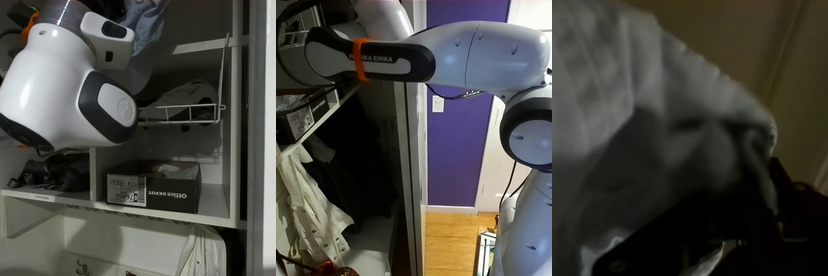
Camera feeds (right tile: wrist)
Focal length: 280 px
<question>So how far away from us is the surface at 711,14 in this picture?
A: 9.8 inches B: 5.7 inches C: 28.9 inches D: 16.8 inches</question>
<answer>D</answer>
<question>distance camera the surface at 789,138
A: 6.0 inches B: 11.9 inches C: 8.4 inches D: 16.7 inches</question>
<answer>D</answer>
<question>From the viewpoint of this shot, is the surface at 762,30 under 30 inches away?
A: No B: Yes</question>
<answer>B</answer>
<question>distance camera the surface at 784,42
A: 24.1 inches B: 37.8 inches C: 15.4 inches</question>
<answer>C</answer>
